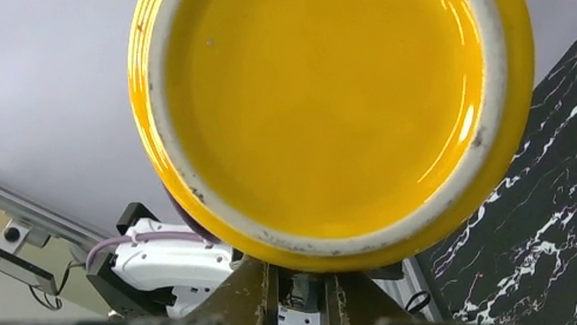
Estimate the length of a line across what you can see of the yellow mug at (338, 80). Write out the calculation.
Actual size ≈ 7.7 cm
Edge pixels: (129, 80), (531, 80)
Size in pixels = 531 - 129 = 402 px
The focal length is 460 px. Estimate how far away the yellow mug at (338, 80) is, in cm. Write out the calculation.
Distance = focal length · actual size / size in pixels = 460 · 7.7 / 402 = 8.8 cm
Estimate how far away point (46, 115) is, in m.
0.71
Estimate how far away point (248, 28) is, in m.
0.09
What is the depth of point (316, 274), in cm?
10.6
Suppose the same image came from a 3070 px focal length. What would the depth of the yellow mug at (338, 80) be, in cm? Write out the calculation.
Distance = focal length · actual size / size in pixels = 3070 · 7.7 / 402 = 58.8 cm
